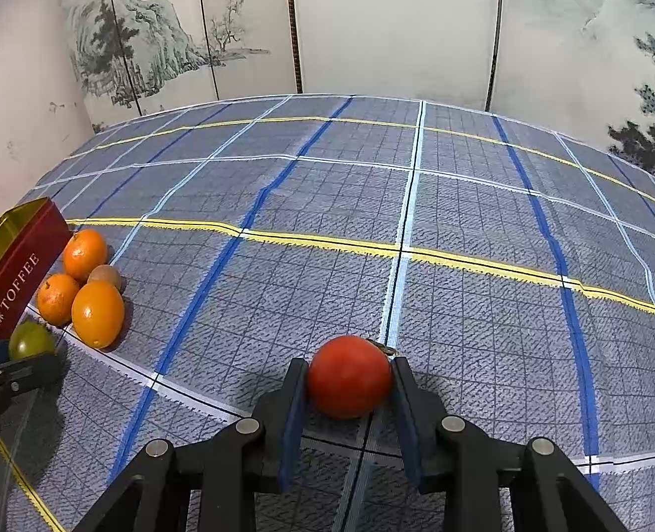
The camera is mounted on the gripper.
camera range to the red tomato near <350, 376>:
9.7 centimeters
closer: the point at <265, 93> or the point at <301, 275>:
the point at <301, 275>
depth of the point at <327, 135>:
30.2 centimeters
